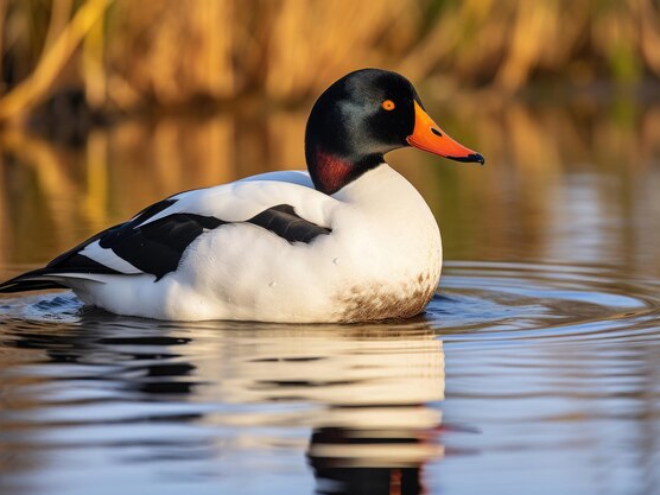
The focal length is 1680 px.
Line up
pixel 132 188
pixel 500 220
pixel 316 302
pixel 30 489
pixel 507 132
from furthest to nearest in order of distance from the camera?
pixel 507 132
pixel 132 188
pixel 500 220
pixel 316 302
pixel 30 489

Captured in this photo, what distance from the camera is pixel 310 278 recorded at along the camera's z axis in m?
6.04

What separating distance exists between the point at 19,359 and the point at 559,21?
16.9 metres

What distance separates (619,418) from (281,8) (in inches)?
545

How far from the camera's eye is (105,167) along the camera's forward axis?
44.0 ft

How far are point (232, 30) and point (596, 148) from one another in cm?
516

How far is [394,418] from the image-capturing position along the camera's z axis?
4.48m

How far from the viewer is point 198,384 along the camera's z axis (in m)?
4.99

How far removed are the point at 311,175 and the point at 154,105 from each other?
12.3 metres

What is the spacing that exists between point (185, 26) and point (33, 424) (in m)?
13.5

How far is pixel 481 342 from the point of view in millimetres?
5813

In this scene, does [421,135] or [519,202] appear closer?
[421,135]

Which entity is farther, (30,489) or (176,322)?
(176,322)

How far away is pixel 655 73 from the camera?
2175 cm

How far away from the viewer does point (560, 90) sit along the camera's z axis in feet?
74.3

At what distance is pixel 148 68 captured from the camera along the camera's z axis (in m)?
18.2

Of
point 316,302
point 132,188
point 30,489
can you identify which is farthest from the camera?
point 132,188

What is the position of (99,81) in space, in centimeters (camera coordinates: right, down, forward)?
(-235, -169, 1710)

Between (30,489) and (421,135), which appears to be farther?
(421,135)

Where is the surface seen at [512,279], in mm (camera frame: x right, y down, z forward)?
(806, 142, 7432)

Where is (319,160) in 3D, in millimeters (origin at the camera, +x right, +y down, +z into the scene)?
(-40, -340, 6598)

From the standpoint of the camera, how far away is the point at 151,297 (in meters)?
6.33

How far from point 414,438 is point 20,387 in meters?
1.36
